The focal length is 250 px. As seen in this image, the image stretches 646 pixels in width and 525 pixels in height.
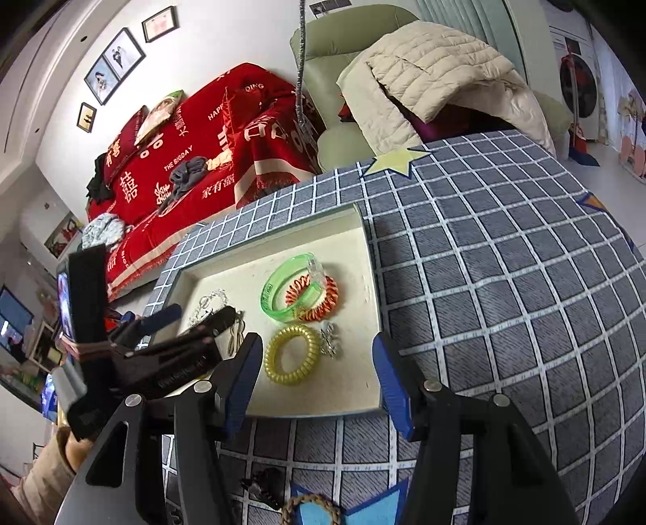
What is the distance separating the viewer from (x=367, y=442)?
0.144 metres

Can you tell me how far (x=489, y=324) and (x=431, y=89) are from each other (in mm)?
508

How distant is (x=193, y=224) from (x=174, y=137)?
0.835 m

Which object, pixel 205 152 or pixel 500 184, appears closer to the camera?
pixel 500 184

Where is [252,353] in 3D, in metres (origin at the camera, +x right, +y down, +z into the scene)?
(-0.028, 0.034, 0.103)

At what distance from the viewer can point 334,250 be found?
28.0cm

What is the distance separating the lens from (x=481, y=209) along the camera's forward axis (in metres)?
0.223

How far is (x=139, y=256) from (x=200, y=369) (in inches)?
61.53

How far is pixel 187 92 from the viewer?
1.283m

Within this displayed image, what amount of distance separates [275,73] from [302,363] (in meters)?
1.692

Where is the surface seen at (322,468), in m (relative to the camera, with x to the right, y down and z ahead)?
(0.005, 0.141, 0.143)

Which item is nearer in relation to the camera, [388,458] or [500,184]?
[388,458]

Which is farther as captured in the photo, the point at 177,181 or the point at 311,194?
the point at 177,181

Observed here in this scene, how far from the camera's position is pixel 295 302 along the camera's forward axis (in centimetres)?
21.9

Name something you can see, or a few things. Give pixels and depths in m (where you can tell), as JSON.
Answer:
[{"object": "silver chain", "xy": [331, 341]}, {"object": "checked cloth", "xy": [505, 283], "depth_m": 0.167}, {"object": "yellow coil tie", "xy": [289, 355]}, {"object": "tray", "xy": [372, 263]}, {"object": "black clip", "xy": [263, 489]}]

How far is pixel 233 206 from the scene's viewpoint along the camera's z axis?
1.001 m

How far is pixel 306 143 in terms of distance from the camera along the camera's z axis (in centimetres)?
94.7

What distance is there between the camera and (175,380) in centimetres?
13.0
